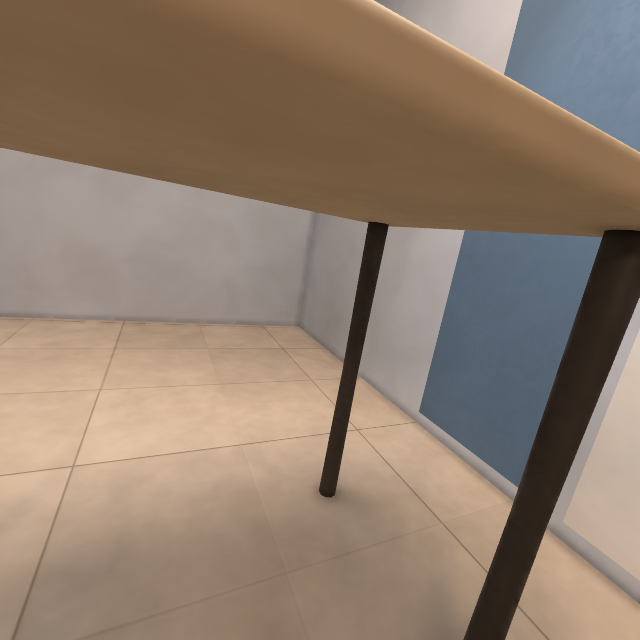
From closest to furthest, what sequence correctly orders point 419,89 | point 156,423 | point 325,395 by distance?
point 419,89 → point 156,423 → point 325,395

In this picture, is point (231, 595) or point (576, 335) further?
point (231, 595)

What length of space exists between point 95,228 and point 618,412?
2421 millimetres

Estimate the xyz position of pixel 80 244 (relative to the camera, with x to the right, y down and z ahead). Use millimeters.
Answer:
(-1375, -433, 1893)

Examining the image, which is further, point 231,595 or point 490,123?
point 231,595

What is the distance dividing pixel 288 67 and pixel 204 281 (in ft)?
7.382

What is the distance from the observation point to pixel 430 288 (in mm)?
1372

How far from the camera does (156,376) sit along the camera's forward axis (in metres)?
1.445

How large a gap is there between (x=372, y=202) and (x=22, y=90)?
1.153 feet

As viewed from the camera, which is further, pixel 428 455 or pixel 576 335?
pixel 428 455

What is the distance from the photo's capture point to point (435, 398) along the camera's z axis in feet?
4.346

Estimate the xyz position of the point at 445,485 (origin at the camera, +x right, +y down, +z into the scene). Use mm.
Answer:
(399, 526, 1047)

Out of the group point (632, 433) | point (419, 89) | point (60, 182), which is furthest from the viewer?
point (60, 182)

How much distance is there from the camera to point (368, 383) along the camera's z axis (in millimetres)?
1741

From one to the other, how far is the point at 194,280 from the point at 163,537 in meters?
1.726

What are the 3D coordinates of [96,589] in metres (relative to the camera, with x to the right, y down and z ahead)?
(-0.413, 0.498, 0.610)

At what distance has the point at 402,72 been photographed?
136 millimetres

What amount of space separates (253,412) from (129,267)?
1.359m

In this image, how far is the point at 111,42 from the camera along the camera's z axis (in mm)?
127

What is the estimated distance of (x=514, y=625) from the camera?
2.183 ft

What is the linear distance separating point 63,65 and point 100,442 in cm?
110.4

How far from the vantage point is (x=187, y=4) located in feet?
0.342

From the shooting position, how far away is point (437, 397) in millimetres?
1316
